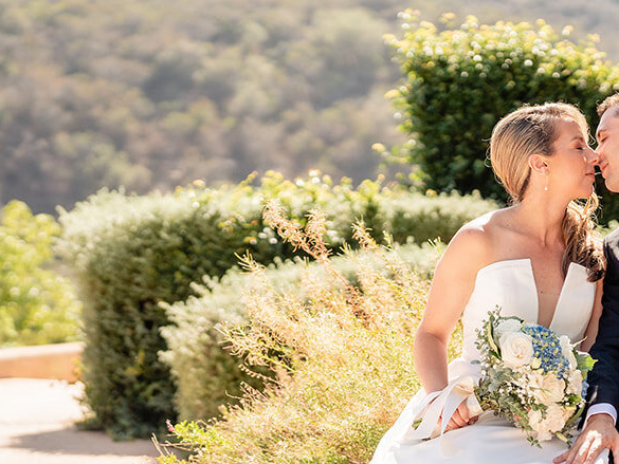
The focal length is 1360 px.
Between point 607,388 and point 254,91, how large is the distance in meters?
42.1

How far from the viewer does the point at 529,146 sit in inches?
166

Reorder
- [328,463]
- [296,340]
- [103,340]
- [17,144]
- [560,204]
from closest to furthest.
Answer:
[560,204], [328,463], [296,340], [103,340], [17,144]

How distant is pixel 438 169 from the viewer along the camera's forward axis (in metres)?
11.7

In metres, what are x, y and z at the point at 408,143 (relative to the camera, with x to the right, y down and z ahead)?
(0.87, -0.78, 11.99)

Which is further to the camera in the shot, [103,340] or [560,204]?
[103,340]

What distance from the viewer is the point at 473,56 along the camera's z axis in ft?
38.0

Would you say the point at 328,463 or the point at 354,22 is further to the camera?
the point at 354,22

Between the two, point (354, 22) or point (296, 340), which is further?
point (354, 22)

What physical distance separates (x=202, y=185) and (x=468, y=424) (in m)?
7.47

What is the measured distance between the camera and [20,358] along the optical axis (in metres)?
15.2

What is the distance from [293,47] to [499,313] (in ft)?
146

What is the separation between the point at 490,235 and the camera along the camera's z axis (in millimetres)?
4248

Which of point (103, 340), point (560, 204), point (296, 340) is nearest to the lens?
point (560, 204)

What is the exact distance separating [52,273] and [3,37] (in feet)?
95.7

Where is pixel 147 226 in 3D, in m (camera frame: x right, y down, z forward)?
(-1.25, -0.04, 10.56)

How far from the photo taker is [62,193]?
137 feet

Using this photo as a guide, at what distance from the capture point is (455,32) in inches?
468

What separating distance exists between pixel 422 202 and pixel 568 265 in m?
5.98

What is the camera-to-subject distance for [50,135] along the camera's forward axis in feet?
142

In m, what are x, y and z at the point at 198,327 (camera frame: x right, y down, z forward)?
(-0.73, 0.63, 8.96)

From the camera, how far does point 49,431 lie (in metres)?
10.9

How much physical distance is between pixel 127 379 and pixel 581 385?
7.08 m
